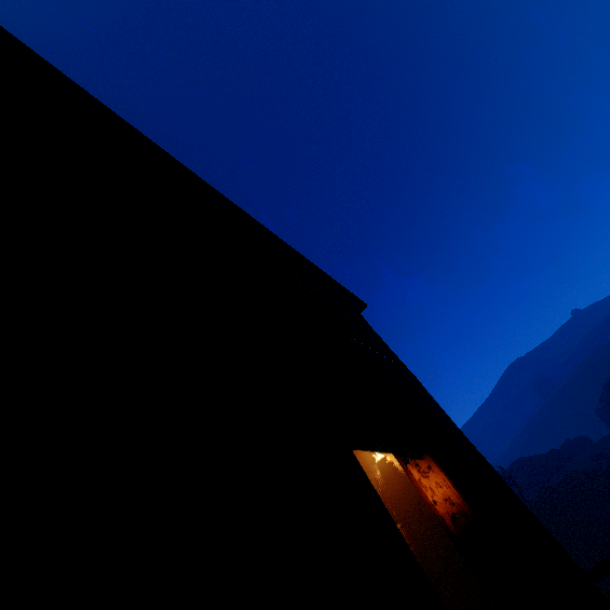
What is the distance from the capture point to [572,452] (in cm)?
4141

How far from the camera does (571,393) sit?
6662 cm

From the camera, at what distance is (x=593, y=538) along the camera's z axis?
66.4 feet

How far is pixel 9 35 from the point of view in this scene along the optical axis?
3.21m

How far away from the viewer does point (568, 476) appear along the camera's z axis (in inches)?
1158

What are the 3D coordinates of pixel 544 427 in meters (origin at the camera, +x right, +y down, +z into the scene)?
(48.69, 24.55, 70.81)

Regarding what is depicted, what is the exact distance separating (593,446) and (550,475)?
5.73 m

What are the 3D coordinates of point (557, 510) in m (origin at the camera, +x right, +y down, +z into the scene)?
(17.19, 13.87, 23.90)

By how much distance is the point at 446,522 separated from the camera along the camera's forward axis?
3.07 metres

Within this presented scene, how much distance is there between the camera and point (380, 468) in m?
6.65

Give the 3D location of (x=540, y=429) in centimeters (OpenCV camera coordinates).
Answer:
(4845, 2533, 7177)

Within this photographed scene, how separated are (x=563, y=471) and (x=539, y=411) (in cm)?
4425

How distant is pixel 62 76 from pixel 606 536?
99.5ft

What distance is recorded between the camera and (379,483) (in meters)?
6.57

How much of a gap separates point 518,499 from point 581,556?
21.0 m

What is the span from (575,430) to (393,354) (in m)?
76.8

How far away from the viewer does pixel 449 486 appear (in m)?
3.14
